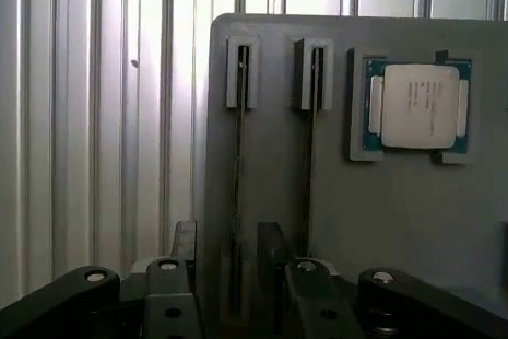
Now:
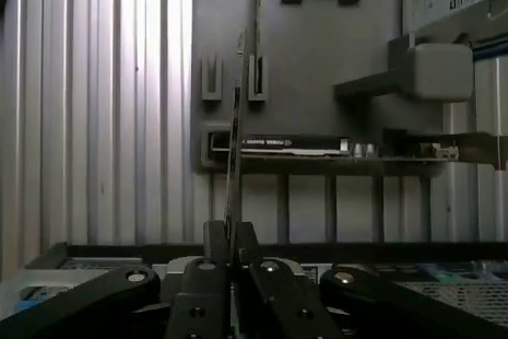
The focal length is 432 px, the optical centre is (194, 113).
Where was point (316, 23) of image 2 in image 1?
[393, 191]
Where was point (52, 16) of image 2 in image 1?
[1, 157]
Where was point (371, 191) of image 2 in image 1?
out of view
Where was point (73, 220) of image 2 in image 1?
out of view
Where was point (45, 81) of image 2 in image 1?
out of view
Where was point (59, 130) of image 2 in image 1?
hidden
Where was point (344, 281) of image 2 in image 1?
on the gripper
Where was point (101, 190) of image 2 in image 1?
out of view
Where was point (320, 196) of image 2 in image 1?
out of view
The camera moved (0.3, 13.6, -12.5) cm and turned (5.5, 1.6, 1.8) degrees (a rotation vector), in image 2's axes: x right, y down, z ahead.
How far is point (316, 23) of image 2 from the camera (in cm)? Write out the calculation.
In image 1: (393, 191)
Lens distortion: small
Corrected for the turn = (393, 191) rotated by (-5.5, -1.6, -1.8) degrees = (386, 227)
Disparity in y = 227 - 23 = 204 px
Pixels from centre = 227 - 113 = 114 px
Depth = (focal length * move down - pixels from centre * move ahead) / disparity = (432 * 13.6 - 114 * (-12.5)) / 204 = (5875.2 - (-1425)) / 204 = 7300.2 / 204 = 35.8 cm
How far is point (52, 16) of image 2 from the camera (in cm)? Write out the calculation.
In image 1: (1, 157)
Lens distortion: small
Corrected for the turn = (1, 157) rotated by (-5.5, -1.6, -1.8) degrees = (-15, 207)
Disparity in y = 207 - 16 = 191 px
Pixels from centre = 207 - 113 = 94 px
Depth = (focal length * move down - pixels from centre * move ahead) / disparity = (432 * 13.6 - 94 * (-12.5)) / 191 = (5875.2 - (-1175)) / 191 = 7050.2 / 191 = 36.9 cm
